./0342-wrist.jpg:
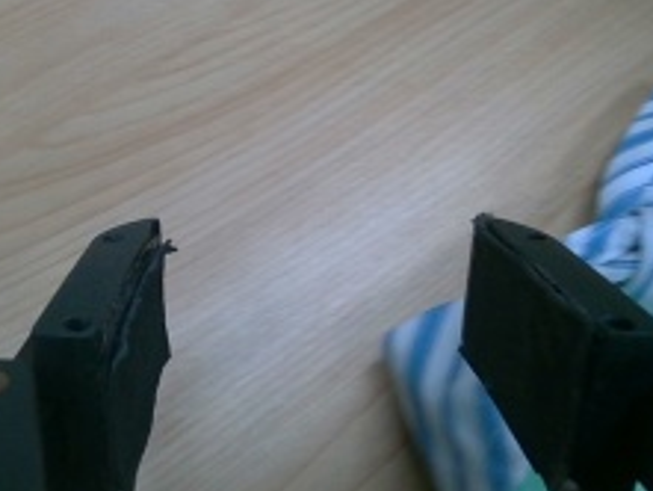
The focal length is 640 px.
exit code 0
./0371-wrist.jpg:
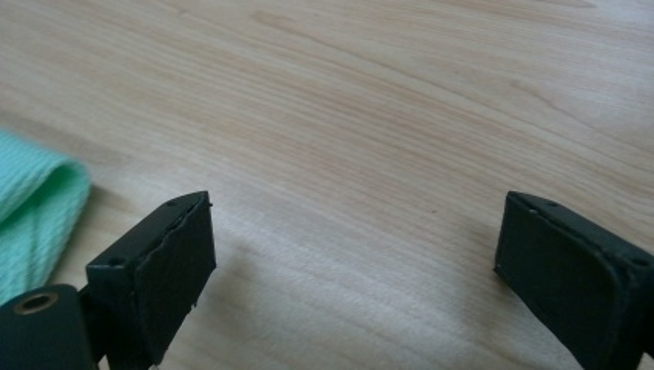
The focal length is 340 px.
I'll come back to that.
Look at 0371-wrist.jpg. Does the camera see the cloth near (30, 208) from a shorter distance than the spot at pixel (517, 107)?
Yes

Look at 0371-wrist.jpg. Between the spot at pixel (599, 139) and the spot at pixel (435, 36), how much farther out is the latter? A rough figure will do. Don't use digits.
Twenty-five millimetres

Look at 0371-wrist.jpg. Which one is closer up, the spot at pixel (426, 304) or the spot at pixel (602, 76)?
The spot at pixel (426, 304)

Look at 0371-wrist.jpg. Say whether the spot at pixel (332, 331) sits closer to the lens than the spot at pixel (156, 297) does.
No

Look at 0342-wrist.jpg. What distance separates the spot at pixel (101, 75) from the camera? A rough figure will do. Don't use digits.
One hundred sixty-four millimetres

